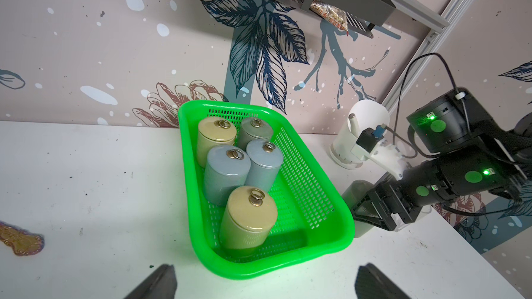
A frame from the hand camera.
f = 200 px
**From the fingertips, how far forward (along the gripper axis) is the green basket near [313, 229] (m)? A rough figure will do. Format: JSON**
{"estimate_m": 0.23}

**How much do the fingers need to go left or right to get in line with the grey tea canister near [228, 166] (m)? A rough figure will do. Format: JSON Count right as positive.**
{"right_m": -0.07}

**how much do we shift the wrist sideways to center the fingers on the green basket
[m] A rough figure will do. Format: JSON Use signs: + is right.**
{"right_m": 0.09}

**How much farther forward along the gripper's pointing direction is the grey tea canister near [228, 166] than the fingertips (m)? A rough figure will do. Format: JSON**
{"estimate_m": 0.24}

